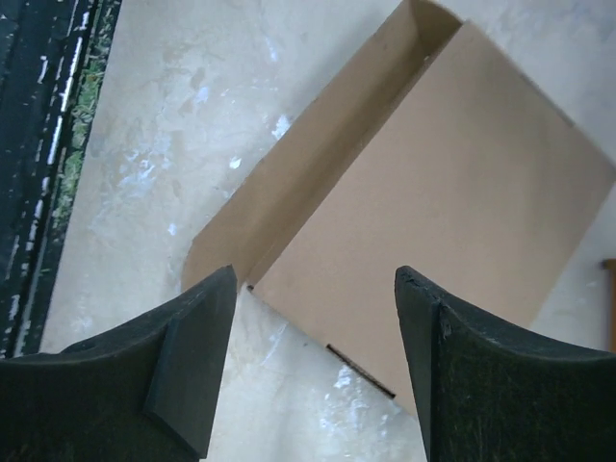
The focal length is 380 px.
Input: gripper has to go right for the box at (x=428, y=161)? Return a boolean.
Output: true
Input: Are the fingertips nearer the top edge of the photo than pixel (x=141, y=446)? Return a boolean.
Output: true
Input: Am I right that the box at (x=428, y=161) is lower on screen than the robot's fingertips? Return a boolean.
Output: false
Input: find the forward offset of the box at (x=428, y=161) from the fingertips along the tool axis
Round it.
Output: ~13 centimetres
